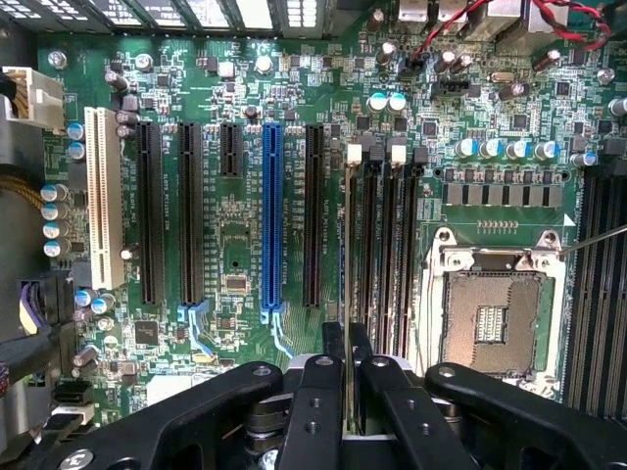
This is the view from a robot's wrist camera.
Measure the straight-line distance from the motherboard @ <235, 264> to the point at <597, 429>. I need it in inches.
Around 6.2 inches
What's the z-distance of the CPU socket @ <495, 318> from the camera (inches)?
Around 8.0 inches
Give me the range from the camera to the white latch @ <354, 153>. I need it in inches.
Around 6.9 inches
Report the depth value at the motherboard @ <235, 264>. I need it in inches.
Around 7.8 inches
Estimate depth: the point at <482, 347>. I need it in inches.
Around 8.1 inches
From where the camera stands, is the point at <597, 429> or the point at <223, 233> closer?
The point at <597, 429>
